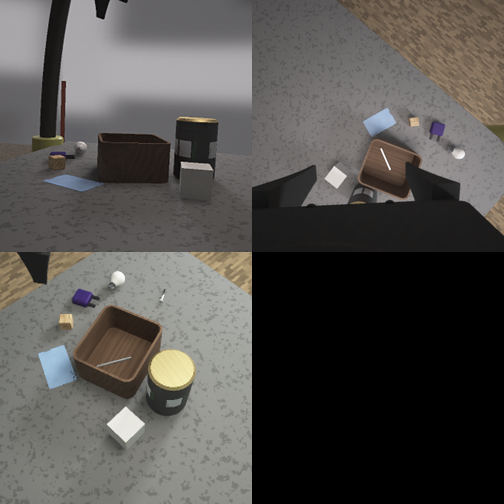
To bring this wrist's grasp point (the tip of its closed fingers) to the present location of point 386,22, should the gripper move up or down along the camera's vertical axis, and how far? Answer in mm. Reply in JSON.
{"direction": "up", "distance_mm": 1005}

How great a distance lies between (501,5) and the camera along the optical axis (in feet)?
3.836

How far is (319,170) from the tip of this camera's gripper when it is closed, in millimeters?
342

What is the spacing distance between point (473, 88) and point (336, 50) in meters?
1.280

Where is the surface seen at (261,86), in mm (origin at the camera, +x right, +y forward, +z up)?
(-364, 400, 123)

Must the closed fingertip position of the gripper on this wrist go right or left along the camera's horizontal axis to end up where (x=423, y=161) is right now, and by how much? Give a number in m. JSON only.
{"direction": "right", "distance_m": 0.150}

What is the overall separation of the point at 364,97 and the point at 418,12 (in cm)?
132.1

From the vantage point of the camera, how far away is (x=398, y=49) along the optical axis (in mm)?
1199

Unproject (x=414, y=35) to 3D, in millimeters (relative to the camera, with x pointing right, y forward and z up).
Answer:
(341, 1194, 842)

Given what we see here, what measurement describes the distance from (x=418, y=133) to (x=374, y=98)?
17.0 cm

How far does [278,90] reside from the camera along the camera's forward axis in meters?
0.399

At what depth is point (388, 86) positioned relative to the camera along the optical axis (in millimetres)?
388

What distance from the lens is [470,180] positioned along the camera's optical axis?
1.249 feet

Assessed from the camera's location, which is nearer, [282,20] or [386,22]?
[282,20]

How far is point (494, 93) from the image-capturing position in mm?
1172

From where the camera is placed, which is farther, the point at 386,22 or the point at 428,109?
the point at 386,22

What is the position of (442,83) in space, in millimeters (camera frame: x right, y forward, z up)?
(596, 1186, 392)

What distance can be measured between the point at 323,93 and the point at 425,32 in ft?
4.150

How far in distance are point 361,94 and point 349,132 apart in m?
0.122

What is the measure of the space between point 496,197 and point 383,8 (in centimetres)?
157.7

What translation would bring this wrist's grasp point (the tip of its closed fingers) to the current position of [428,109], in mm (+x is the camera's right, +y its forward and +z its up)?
(167, 272, 87)

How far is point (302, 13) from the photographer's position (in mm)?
396

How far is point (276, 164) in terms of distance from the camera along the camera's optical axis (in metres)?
0.399

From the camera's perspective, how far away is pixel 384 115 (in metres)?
0.388
